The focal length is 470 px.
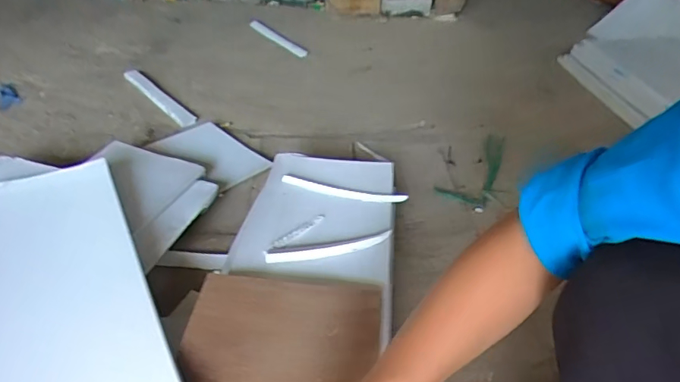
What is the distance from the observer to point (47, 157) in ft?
3.13

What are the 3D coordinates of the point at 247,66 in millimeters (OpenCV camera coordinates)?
(-243, -329, 1237)

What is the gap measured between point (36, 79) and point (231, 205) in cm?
68.3

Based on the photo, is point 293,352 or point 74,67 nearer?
point 293,352

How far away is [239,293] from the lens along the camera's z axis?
1.910 ft

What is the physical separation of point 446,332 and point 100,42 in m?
1.36

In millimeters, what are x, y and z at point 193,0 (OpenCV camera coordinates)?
(-530, -688, 1693)

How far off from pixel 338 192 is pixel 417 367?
49.3 cm

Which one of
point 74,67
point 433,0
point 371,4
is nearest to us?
point 74,67

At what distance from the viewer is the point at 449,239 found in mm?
836

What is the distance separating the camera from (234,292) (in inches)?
22.93

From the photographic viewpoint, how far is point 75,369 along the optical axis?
1.641 feet

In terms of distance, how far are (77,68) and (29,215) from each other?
69.1 centimetres

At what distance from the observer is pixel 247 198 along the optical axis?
0.89m

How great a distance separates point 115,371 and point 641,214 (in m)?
0.50

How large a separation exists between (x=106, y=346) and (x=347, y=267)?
0.31 m

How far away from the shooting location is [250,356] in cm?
52.6

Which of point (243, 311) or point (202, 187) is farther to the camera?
point (202, 187)

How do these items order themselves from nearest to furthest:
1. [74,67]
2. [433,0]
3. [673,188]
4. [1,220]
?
[673,188]
[1,220]
[74,67]
[433,0]

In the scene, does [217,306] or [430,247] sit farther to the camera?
[430,247]

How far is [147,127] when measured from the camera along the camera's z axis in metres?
1.02

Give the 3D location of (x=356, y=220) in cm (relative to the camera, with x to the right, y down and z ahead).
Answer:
(2.6, 4.7, 74.3)

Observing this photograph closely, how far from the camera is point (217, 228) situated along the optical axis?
796 millimetres
